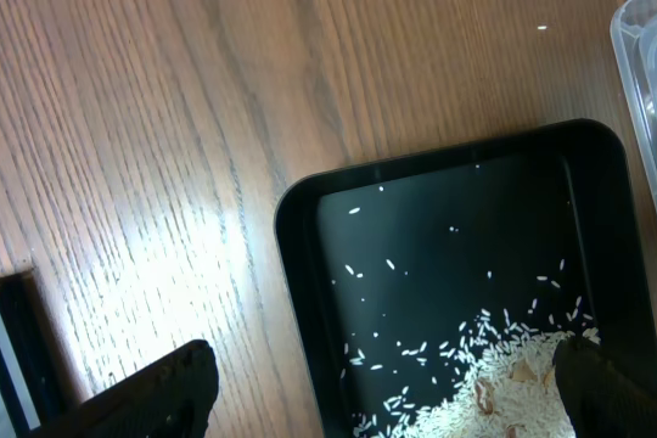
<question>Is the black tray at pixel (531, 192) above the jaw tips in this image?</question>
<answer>Yes.</answer>
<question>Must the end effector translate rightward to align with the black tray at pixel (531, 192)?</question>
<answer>Yes.</answer>
